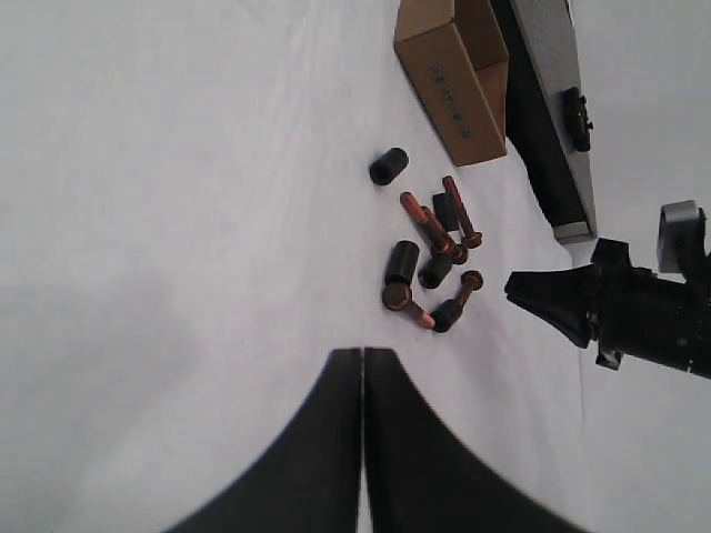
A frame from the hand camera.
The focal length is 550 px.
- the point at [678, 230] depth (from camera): 37.1 cm
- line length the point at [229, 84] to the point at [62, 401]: 16.5 cm
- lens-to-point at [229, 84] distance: 27.4 cm
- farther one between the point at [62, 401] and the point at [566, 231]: the point at [566, 231]
